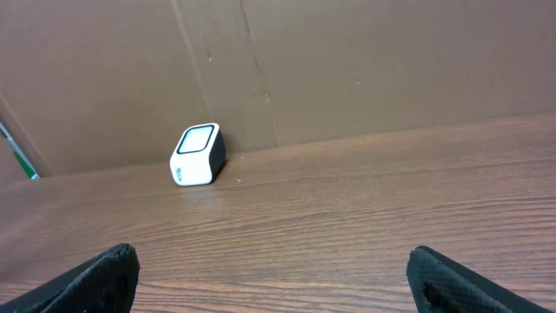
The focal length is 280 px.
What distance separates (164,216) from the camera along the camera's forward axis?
495mm

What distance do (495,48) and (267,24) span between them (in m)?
0.417

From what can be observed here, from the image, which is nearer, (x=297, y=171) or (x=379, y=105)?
(x=297, y=171)

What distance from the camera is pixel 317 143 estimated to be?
24.62 inches

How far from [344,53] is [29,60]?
0.772 meters

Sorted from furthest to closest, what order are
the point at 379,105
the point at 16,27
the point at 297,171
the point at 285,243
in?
the point at 16,27 > the point at 379,105 > the point at 297,171 > the point at 285,243

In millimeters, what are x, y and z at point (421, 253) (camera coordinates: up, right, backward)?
(-30, 45, -87)

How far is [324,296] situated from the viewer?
11.23 inches

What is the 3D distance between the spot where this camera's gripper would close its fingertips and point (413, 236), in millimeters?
289

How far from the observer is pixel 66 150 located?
2.719 ft

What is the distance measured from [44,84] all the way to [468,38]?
3.215 feet

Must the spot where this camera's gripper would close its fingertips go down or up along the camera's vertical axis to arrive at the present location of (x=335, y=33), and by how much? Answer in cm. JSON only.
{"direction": "up", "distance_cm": 26.7}

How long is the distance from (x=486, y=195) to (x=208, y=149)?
460mm

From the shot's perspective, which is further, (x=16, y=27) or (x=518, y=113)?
(x=16, y=27)

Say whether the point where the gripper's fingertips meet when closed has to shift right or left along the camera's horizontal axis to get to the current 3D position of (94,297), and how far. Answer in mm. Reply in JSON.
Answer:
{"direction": "left", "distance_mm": 48}

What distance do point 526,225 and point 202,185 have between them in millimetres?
500

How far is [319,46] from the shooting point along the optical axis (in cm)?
55.3

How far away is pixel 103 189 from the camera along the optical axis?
0.670 m

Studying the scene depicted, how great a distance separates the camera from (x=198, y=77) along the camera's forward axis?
63.4 centimetres

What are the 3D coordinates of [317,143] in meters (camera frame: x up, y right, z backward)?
(0.028, 0.094, -0.631)

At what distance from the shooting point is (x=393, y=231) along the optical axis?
0.343m

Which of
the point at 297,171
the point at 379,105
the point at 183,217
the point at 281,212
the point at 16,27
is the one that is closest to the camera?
the point at 281,212

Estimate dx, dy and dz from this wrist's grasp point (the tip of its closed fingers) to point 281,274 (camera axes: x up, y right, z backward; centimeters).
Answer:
(-10.2, 0.7, -22.8)

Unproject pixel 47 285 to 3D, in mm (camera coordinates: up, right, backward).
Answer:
(-30, -53, -64)

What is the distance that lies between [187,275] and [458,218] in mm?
341

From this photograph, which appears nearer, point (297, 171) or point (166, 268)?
point (166, 268)

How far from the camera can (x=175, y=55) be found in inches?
24.44
